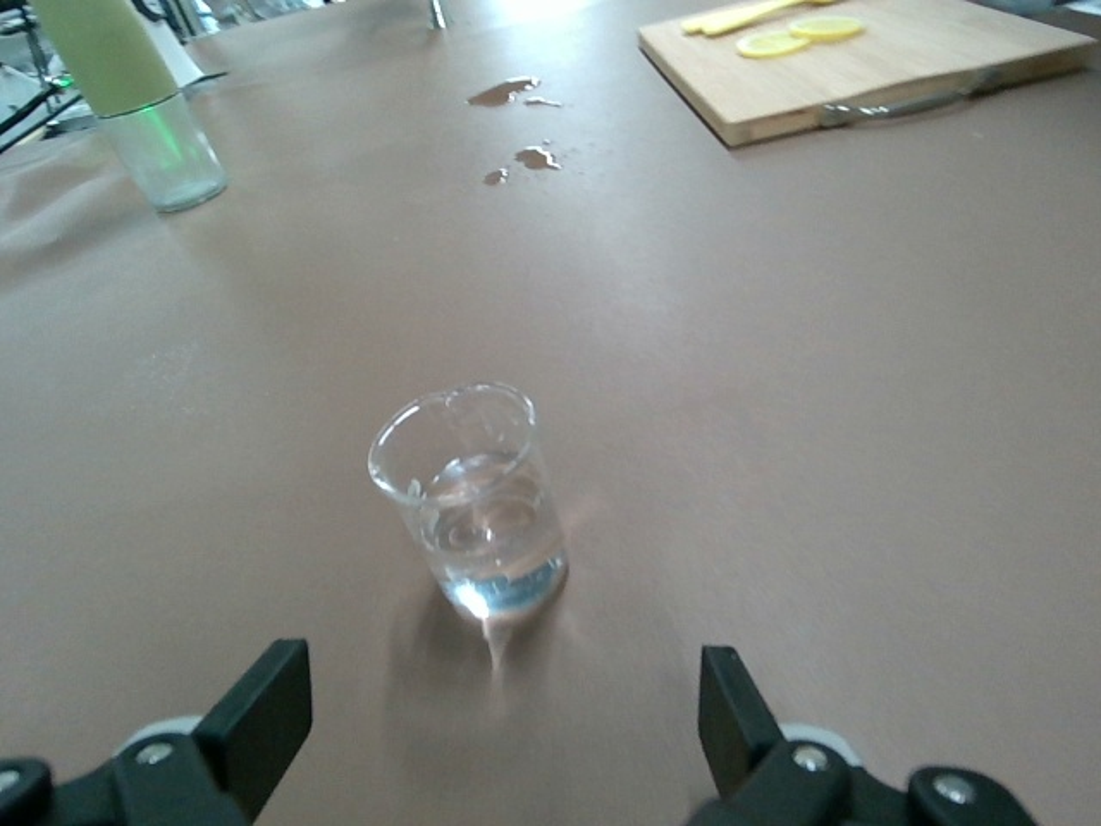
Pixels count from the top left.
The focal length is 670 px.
the tumbler located at (470, 501) aperture needed	4.5 cm
